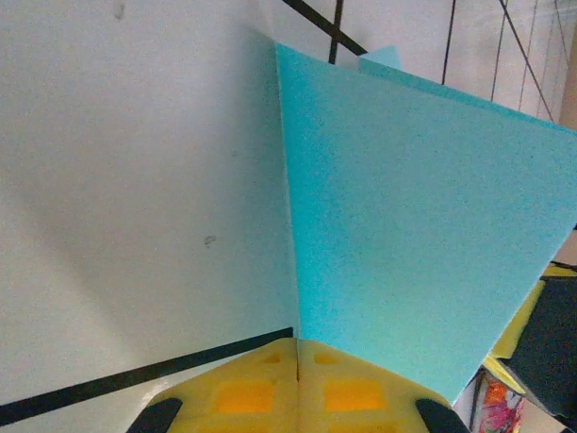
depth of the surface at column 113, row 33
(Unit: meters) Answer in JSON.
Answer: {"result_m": 0.071}
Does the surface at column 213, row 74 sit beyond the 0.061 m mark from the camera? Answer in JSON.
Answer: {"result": true}
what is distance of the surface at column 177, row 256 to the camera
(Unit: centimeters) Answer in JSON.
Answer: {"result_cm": 8.8}
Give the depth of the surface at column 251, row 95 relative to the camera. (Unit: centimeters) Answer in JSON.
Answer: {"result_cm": 9.9}
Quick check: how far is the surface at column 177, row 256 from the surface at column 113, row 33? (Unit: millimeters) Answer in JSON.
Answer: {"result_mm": 48}
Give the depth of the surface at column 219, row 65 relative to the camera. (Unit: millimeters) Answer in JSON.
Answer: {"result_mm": 90}
